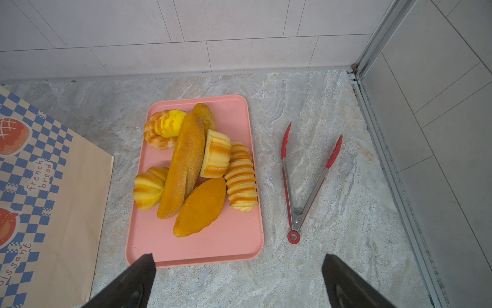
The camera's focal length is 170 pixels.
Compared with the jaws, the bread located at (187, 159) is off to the left.
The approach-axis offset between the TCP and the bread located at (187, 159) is 22.1 cm.
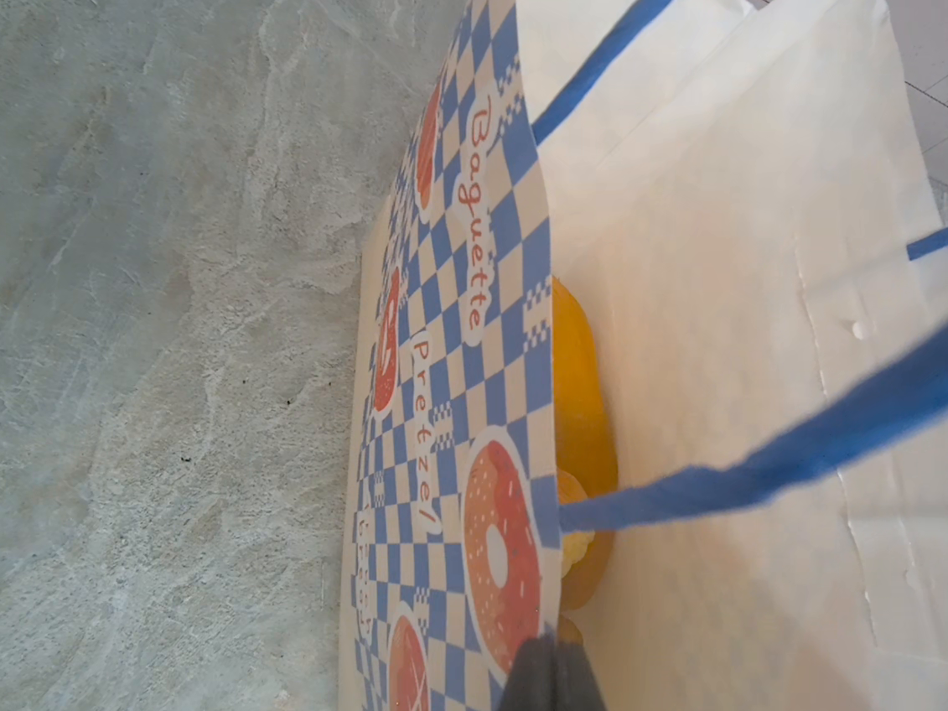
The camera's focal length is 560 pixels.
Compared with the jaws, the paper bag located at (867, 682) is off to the right.
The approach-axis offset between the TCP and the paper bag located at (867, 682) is 7.2 cm.
